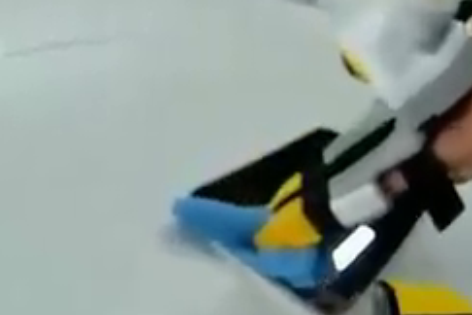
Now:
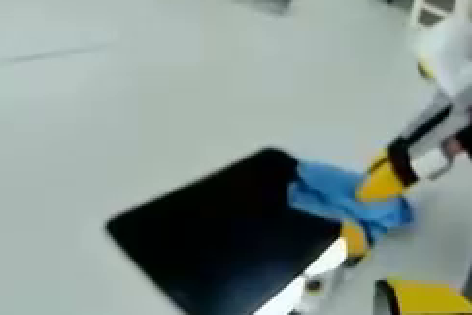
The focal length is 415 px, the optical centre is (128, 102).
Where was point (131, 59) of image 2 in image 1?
[176, 47]
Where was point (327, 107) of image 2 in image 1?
[362, 95]
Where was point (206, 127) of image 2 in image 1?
[257, 112]
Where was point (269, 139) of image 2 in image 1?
[316, 122]
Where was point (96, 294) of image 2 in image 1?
[179, 267]
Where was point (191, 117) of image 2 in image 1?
[241, 102]
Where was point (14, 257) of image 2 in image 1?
[96, 234]
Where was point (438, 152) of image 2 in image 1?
moved
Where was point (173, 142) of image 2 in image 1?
[229, 126]
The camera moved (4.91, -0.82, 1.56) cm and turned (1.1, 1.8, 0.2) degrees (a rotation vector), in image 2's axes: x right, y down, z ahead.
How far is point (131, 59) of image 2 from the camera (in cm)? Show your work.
In image 1: (176, 47)
Lens distortion: small
With the camera's turn undone = (176, 47) rotated by (-1.1, -1.8, -0.2) degrees = (163, 55)
Shift in x = 163 - 131 = 32 px
Pixels from centre = 163 - 128 = 35 px
Depth = (focal length · move right - pixels from centre · move ahead) / shift = (415 · 4.91 - 35 · 1.56) / 32 = (2037.65 - 54.6) / 32 = 1983.05 / 32 = 62.0 cm
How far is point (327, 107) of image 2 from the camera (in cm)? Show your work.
In image 1: (362, 95)
Lens distortion: too large to triangulate
Estimated depth ≈ 55.2 cm
